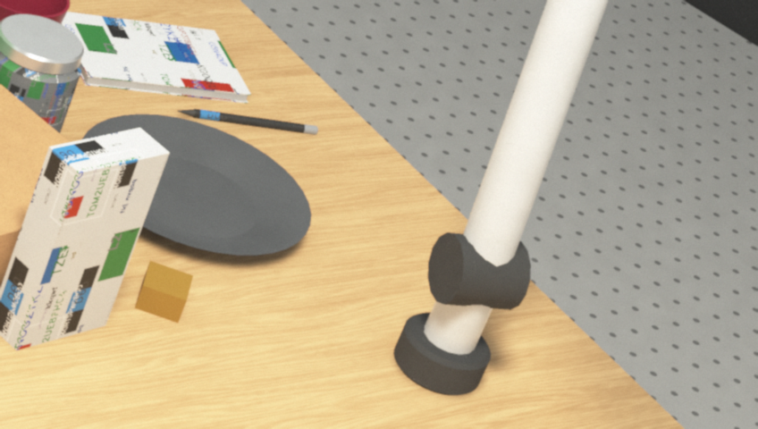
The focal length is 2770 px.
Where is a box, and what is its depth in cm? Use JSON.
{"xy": [79, 236], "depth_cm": 217.0}
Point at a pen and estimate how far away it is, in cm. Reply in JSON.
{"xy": [251, 121], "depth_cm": 263.9}
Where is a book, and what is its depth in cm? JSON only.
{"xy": [155, 58], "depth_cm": 266.9}
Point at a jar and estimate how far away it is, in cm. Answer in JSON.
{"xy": [40, 64], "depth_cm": 236.5}
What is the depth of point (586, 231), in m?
4.430
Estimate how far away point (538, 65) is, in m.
2.252
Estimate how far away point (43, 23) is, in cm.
241.5
